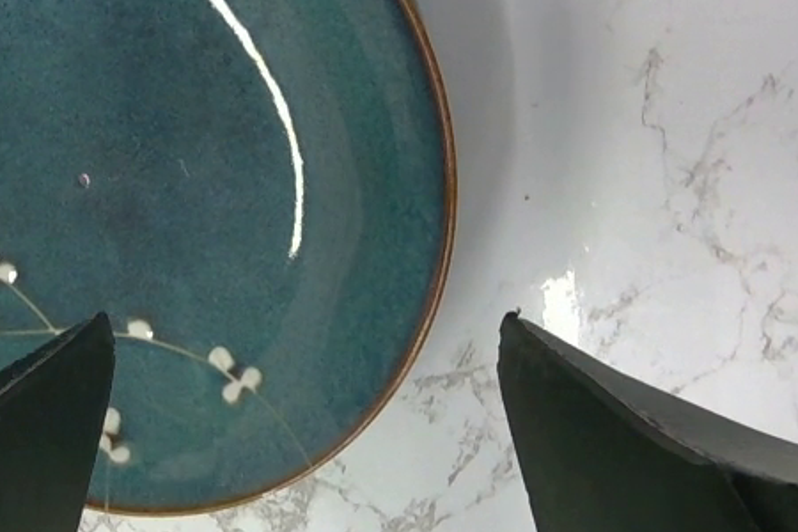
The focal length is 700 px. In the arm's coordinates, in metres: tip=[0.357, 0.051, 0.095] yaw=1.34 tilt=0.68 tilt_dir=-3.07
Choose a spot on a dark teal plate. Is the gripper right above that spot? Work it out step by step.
Dark teal plate: at (112, 68)
Where the gripper would land: (344, 278)
Error right in the picture: about -0.074 m
Error up in the picture: about 0.059 m
Picture right, in the arm's axes = (cos(yaw), sin(yaw)) = (cos(1.34), sin(1.34)) = (0.229, 0.973)
Picture up, in the arm's axes = (-sin(yaw), cos(yaw)) = (-0.973, 0.229)
Move = error right * picture right + error up * picture up = -0.074 * (0.229, 0.973) + 0.059 * (-0.973, 0.229) = (-0.074, -0.058) m
Target = tip + move = (0.357, 0.051) + (-0.074, -0.058) = (0.283, -0.007) m
Distance to move = sqrt((-0.074)^2 + (-0.058)^2) = 0.094 m
Lined up (within 0.02 m)? 0.094 >= 0.02, so no
